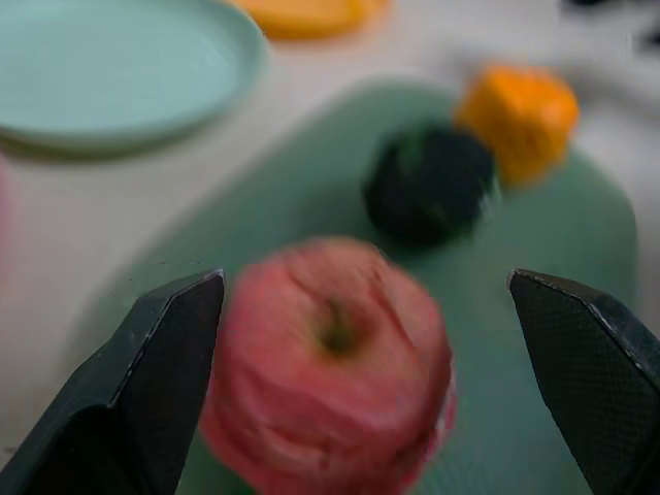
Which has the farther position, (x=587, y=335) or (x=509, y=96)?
(x=509, y=96)

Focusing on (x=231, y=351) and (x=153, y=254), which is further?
(x=153, y=254)

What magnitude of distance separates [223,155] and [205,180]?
23 millimetres

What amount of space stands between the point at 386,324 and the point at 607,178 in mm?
242

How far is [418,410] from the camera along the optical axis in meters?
0.093

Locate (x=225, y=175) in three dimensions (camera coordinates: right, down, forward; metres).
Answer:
(-0.057, -0.040, 0.220)

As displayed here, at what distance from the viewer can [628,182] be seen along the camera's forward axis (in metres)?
0.267

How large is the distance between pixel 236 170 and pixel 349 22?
0.671 ft

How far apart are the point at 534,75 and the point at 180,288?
23.6cm

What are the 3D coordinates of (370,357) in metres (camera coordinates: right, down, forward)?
(0.010, 0.026, 0.096)

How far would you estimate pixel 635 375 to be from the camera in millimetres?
60

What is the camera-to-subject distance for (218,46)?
11.63 inches

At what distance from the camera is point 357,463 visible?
90mm

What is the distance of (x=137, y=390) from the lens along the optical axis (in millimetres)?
60

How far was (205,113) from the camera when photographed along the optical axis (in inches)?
9.62

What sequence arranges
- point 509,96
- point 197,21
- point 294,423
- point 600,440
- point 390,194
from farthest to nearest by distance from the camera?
point 197,21
point 509,96
point 390,194
point 294,423
point 600,440

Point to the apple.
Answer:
(335, 361)

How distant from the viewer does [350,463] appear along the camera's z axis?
90mm
